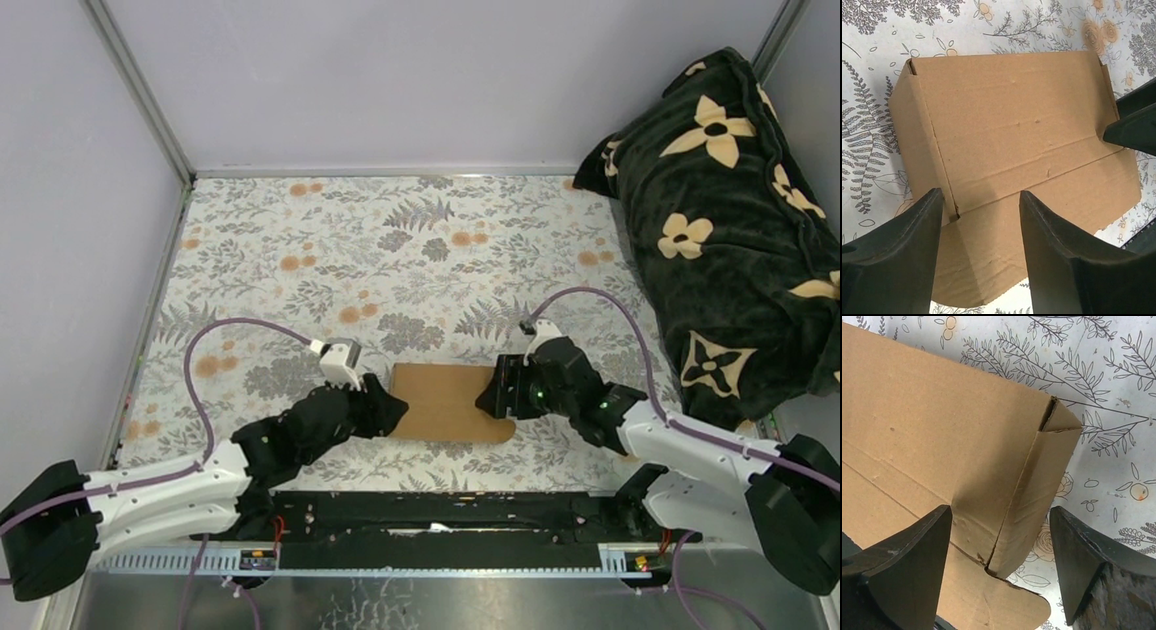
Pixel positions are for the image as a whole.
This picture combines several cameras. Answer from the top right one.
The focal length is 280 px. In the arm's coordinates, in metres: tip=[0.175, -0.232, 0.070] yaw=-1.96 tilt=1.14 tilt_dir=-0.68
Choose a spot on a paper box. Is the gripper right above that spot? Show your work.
Paper box: at (1015, 124)
Spot straight below the gripper: (972, 196)
Gap right in the picture ≈ 0.031 m
Gap up in the picture ≈ 0.047 m
Picture right, in the arm's axes = (cos(yaw), sin(yaw)) = (cos(-1.96), sin(-1.96)) = (-0.379, -0.925)
Picture up, in the arm's axes = (-sin(yaw), cos(yaw)) = (0.925, -0.379)
Move = gap right · picture right + gap up · picture up = 0.031 · (-0.379, -0.925) + 0.047 · (0.925, -0.379) = (0.032, -0.046) m
New position = tip + move = (0.175, -0.232) + (0.032, -0.046) = (0.207, -0.278) m
Distance to move = √(0.032² + (-0.046)²) = 0.056 m
Lined up (within 0.02 m)? 0.056 ≥ 0.02, so no
